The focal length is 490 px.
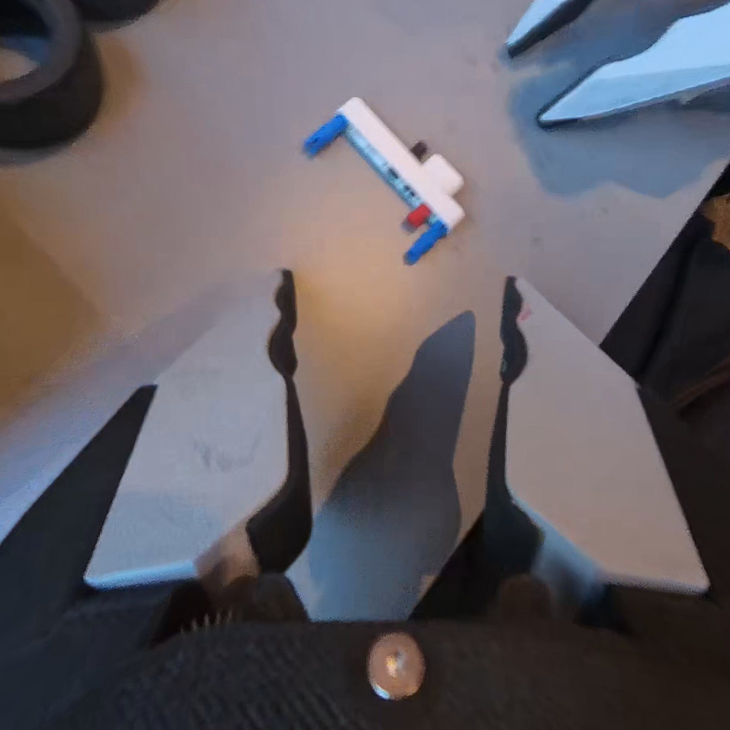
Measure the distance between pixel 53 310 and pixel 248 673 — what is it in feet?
0.40

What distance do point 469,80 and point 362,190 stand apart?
0.06 m

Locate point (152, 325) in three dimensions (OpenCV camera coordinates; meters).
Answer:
(-0.060, -0.012, 0.145)

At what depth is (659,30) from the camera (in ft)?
0.65

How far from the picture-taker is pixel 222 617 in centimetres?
7.2

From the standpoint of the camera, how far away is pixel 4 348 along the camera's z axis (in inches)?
5.37

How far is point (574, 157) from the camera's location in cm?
18.2

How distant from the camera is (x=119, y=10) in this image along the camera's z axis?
14.3 cm

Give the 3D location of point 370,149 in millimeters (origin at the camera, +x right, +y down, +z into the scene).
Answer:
(3, -73, 159)

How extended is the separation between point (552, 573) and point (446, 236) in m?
0.12

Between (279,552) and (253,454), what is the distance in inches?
0.59

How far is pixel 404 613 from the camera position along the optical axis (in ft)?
0.51

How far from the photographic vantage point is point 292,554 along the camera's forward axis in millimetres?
79

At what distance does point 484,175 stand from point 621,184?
0.06 metres

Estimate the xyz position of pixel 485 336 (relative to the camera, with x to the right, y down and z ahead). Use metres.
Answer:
(0.043, -0.011, 0.168)

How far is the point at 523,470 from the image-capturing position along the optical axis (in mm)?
75

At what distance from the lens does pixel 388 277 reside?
0.16 metres

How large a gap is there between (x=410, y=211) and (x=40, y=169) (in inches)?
4.30
